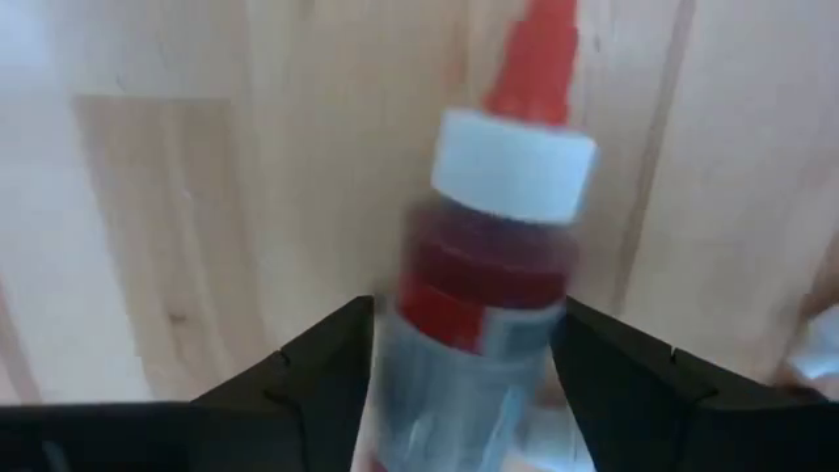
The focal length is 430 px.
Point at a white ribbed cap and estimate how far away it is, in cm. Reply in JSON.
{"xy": [514, 165], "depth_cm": 8.4}
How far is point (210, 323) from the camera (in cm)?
11.9
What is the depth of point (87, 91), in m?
0.097
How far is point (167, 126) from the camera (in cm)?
9.9
